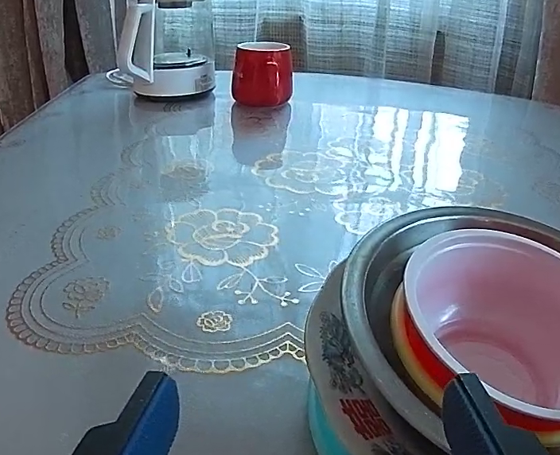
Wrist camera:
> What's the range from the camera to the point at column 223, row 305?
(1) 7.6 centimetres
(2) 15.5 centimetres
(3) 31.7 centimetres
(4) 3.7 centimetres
3
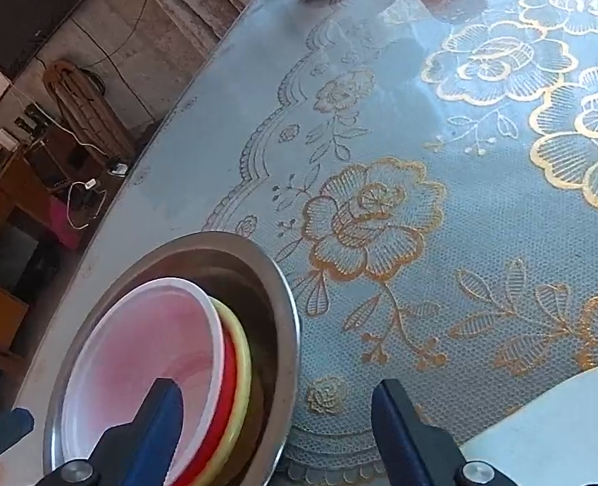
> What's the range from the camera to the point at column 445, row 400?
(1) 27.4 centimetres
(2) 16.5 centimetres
2
